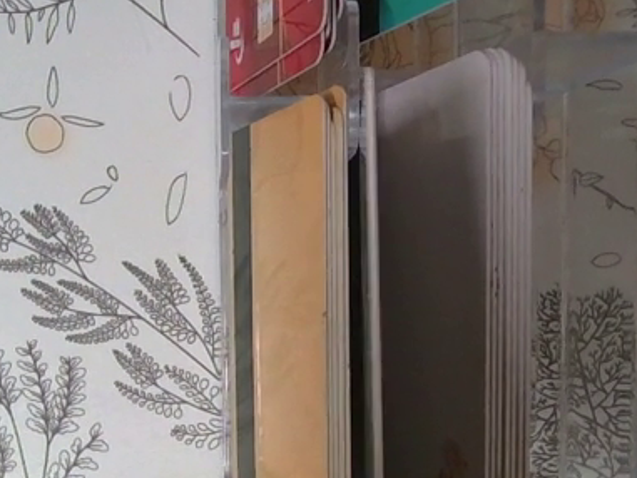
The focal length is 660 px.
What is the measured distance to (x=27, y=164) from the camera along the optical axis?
0.17 m

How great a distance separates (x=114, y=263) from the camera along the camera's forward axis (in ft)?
0.54

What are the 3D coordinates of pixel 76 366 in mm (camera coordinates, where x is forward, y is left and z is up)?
(164, 60, -32)

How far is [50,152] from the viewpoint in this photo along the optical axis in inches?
6.49

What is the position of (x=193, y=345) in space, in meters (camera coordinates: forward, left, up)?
(0.164, 0.031, -0.027)

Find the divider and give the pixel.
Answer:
(361, 216)

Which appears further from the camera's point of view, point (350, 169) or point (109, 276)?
point (109, 276)

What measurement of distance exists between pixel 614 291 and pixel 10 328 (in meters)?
0.15

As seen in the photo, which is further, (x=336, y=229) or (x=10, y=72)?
(x=10, y=72)

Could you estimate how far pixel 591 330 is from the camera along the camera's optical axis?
0.16m

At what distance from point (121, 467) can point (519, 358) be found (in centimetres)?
11.6

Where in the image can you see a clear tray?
(586, 132)

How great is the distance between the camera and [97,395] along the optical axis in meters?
0.16

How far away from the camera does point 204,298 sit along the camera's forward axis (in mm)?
164

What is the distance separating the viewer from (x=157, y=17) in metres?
0.17

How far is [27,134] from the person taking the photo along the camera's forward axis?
6.49 inches

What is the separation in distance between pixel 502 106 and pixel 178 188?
9.6 cm

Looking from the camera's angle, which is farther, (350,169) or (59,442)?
(59,442)

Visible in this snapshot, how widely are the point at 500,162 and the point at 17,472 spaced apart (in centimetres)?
14.2
